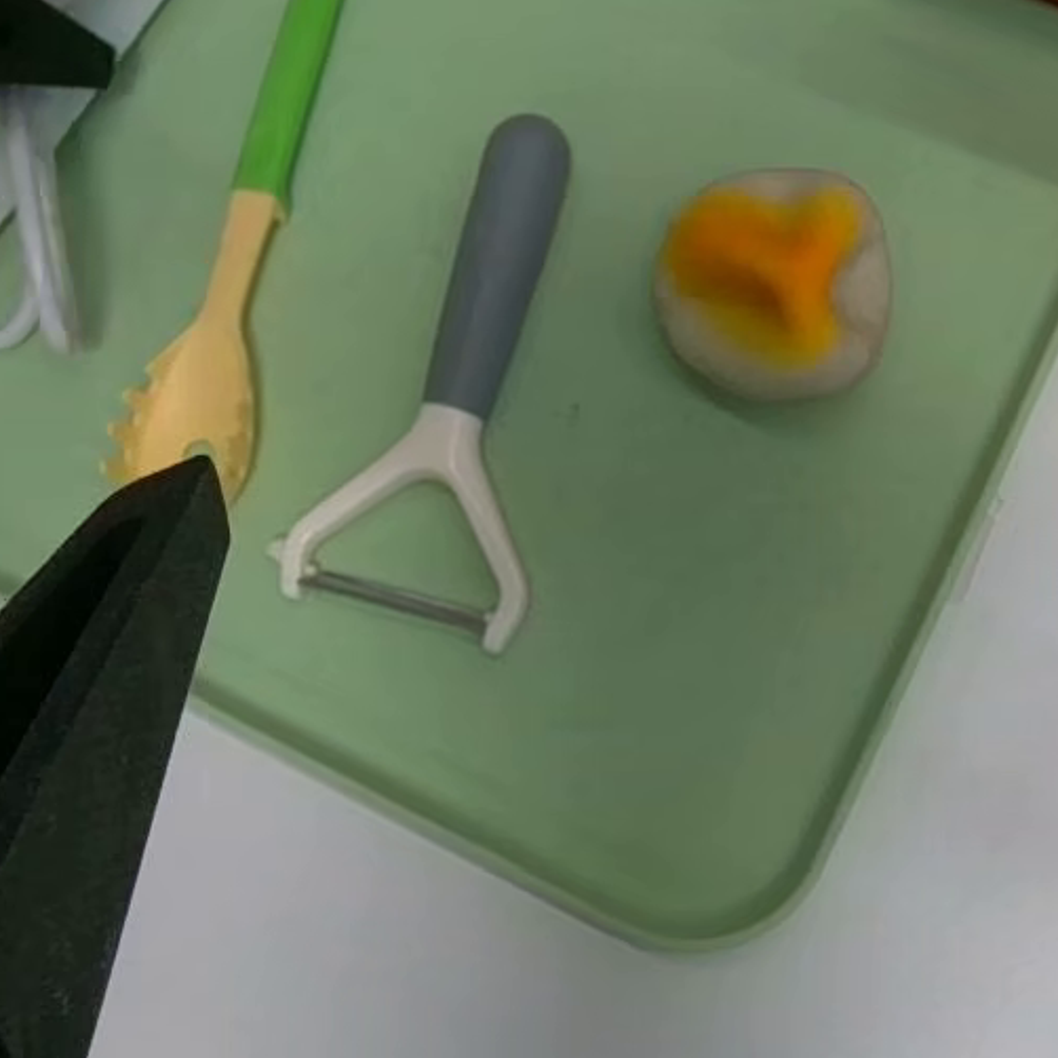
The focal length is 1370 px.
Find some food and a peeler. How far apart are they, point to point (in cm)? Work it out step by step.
Food: at (776, 268), depth ≈ 32.3 cm
Peeler: at (523, 157), depth ≈ 36.5 cm
Difference in the image plane ≈ 7.4 cm
Depth difference = 36.5 - 32.3 = 4.2 cm
Distance = √(difference in the image plane² + depth difference²) = √(7.4² + 4.2²) = 8.5 cm
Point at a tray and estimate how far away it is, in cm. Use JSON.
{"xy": [627, 763], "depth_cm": 34.4}
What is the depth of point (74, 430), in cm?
38.6
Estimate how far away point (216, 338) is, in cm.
37.3
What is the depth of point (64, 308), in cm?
39.0
